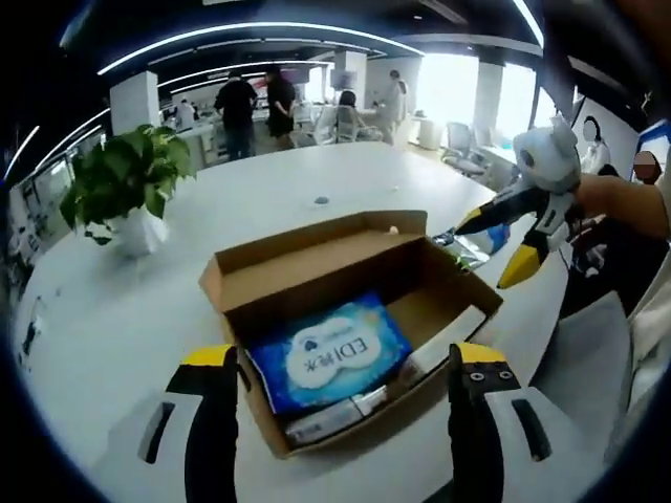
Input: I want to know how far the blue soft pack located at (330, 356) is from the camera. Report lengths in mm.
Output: 226mm
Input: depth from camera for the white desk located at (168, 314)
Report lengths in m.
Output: 0.269m
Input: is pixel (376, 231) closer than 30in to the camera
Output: Yes
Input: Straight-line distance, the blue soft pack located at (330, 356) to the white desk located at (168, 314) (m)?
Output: 0.280m
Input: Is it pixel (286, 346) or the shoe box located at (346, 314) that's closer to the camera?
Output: Pixel (286, 346)
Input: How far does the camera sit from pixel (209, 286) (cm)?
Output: 20.4cm
